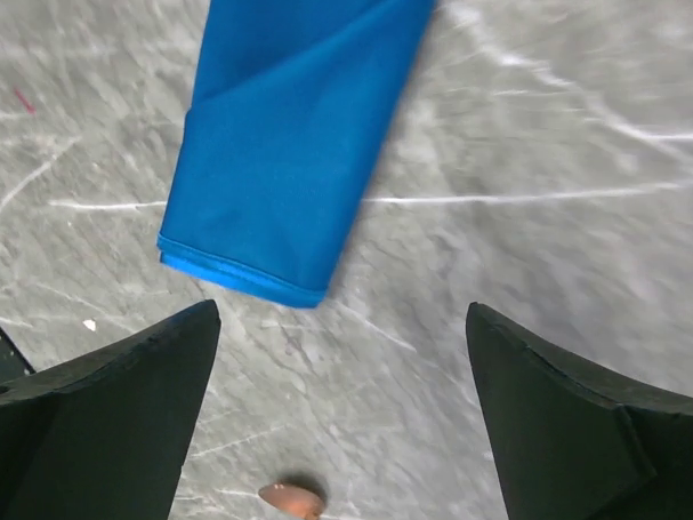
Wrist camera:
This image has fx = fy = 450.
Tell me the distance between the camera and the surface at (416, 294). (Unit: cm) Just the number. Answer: 23.2
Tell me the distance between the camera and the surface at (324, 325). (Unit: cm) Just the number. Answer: 25.2
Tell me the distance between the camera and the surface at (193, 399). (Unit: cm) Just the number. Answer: 13.0
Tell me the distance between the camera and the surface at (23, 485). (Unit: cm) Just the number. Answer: 6.6
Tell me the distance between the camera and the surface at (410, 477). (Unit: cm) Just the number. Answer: 28.3
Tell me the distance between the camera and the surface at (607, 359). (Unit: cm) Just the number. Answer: 22.2
